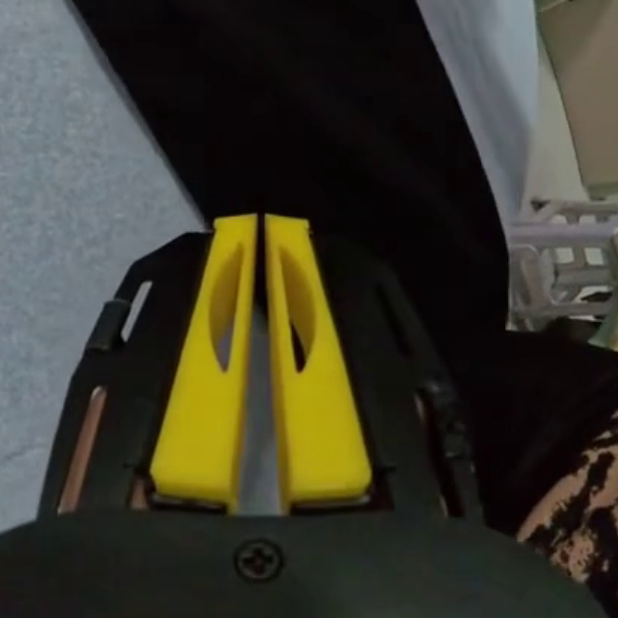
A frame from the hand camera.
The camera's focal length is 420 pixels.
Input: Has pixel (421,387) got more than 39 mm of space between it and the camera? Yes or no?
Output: Yes.
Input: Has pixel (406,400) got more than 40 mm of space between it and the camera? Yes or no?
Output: Yes.
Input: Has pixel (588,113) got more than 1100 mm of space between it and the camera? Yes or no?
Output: Yes.
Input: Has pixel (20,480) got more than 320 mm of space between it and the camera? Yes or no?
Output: No.
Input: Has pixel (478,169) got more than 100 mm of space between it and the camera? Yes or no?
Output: Yes.
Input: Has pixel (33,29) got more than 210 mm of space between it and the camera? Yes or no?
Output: No.
